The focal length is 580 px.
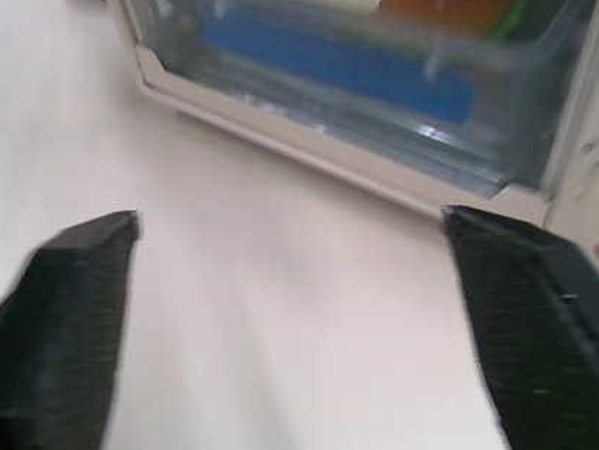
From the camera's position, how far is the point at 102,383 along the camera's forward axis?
7.7 cm

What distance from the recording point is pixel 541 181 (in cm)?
23.6

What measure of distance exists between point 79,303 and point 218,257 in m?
0.232

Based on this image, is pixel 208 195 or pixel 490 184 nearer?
pixel 490 184

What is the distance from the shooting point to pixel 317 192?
325 millimetres

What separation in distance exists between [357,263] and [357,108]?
0.077 metres

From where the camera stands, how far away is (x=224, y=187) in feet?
1.110

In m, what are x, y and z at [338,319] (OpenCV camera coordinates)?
(0.017, 0.043, 0.269)

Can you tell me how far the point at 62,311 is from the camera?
66 mm

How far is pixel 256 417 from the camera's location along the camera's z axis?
243 mm

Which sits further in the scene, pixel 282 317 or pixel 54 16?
pixel 54 16

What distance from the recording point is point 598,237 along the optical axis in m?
0.215

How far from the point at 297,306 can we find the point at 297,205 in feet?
0.215

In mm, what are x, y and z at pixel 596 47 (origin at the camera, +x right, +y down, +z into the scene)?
(93, -56, 182)

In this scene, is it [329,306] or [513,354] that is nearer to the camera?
[513,354]

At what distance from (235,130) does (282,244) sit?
0.078 meters

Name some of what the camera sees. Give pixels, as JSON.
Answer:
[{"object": "food container", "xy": [395, 57]}]

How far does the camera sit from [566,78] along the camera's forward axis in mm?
209
